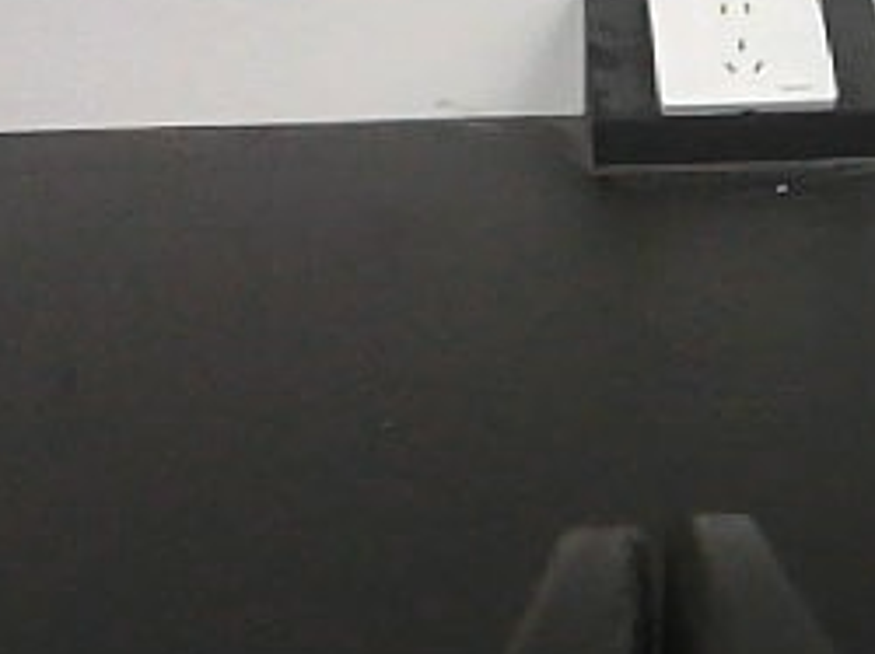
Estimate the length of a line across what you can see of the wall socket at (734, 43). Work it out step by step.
True size: about 8.4 cm
Opposite edges: (657, 47), (829, 40)
Size in the image = sqrt((829 - 657)^2 + (47 - 40)^2) = 172 px
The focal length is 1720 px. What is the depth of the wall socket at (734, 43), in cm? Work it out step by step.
Distance from the camera = focal length * true size / size in the image = 1720 * 8.4 / 172 = 84.0 cm
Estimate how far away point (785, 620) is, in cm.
9.9
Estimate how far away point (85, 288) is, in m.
0.677
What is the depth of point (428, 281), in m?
0.680
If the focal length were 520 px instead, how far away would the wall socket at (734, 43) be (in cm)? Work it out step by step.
Distance from the camera = focal length * true size / size in the image = 520 * 8.4 / 172 = 25.4 cm
